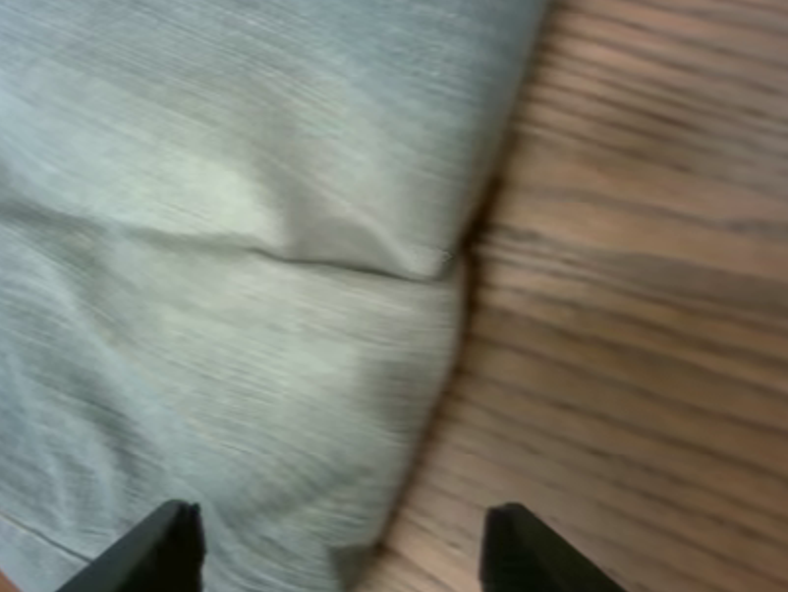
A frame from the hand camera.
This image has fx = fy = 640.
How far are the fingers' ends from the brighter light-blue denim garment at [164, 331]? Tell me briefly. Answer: 0.114 meters from the fingertips.
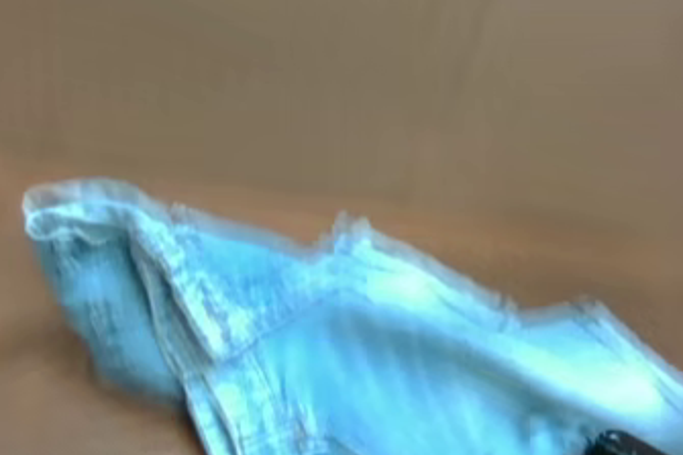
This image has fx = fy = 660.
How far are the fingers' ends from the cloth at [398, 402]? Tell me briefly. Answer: 0.444 meters from the fingertips.
